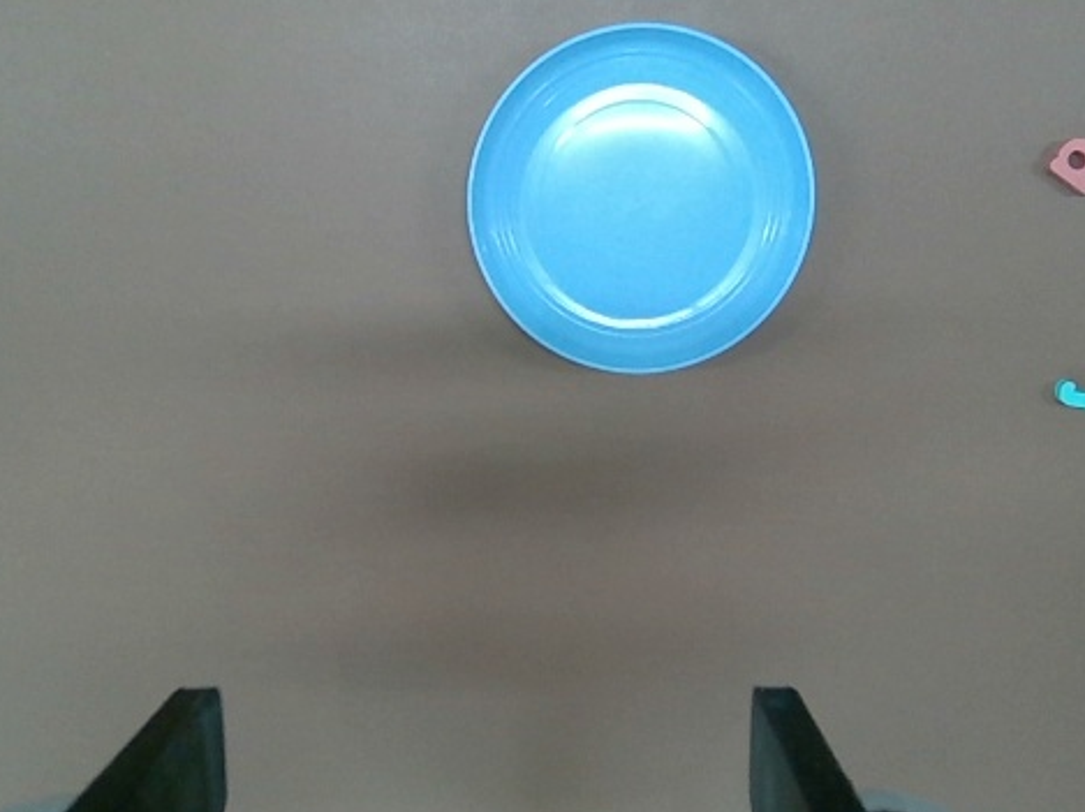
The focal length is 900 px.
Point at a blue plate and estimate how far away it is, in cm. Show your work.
Pixel: (639, 186)
Endpoints: (640, 24), (640, 371)
Size in pixels = 371 − 24 = 347 px
Actual size ≈ 19.7 cm
Distance from the camera = focal length × actual size ÷ size in pixels = 900 × 19.7 ÷ 347 = 51.1 cm
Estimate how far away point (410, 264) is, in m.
0.546
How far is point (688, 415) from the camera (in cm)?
56.5
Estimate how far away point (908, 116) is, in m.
0.521
